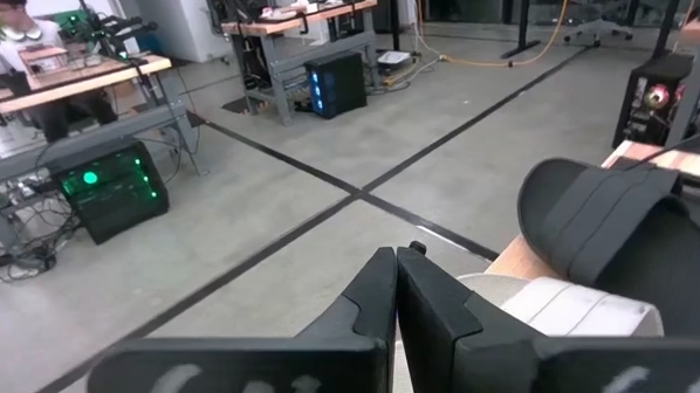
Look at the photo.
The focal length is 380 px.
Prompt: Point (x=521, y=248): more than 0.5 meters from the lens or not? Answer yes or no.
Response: No

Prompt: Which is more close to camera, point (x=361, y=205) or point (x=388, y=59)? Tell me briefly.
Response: Of point (x=361, y=205) and point (x=388, y=59), the shallower in depth is point (x=361, y=205).

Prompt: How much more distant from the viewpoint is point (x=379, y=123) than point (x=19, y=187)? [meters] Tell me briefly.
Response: The camera's distance to point (x=379, y=123) is greater than its distance to point (x=19, y=187) by 0.85 meters.

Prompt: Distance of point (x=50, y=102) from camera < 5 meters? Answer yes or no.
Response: Yes

